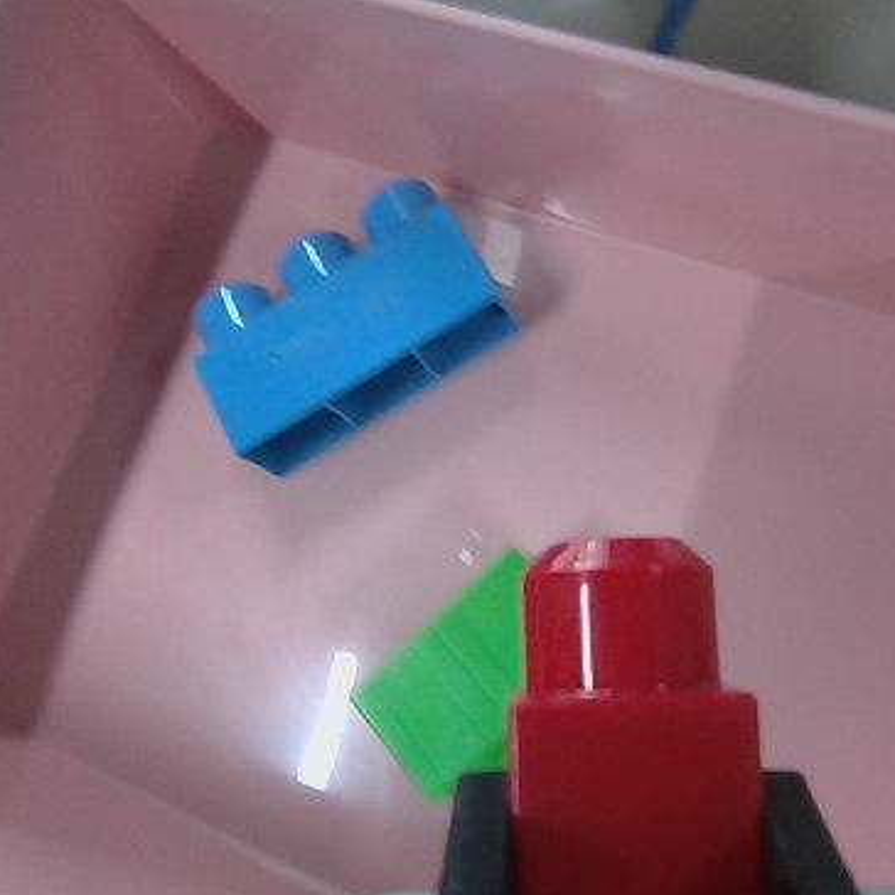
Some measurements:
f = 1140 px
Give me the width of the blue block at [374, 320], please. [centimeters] About 6.0 centimeters across.
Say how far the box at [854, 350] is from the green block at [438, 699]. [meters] The distance is about 0.163 meters.
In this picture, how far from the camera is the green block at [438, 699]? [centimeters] 31.7 centimeters or so.
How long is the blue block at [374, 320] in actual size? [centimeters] 9.2 centimeters or so.
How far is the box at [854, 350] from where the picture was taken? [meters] Maybe 0.351 meters.
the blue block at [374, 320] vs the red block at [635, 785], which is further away The blue block is the more distant one.
